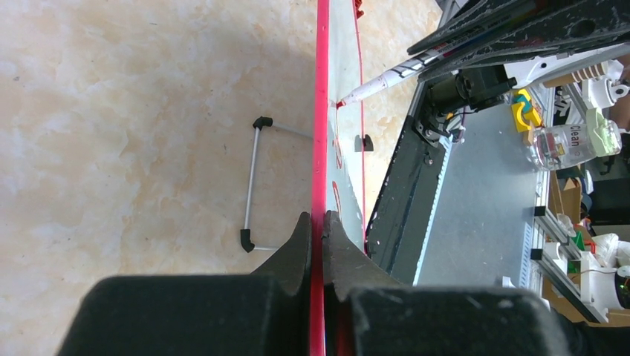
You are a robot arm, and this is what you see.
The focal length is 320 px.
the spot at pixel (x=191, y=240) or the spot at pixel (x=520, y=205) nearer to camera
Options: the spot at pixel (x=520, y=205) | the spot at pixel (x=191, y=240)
the spot at pixel (x=191, y=240)
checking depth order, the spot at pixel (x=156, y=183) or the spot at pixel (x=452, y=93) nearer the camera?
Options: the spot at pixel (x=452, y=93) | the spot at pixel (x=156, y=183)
the spot at pixel (x=156, y=183)
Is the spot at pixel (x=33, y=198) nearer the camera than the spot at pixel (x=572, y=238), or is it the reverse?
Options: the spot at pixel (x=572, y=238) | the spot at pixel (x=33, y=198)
the spot at pixel (x=33, y=198)
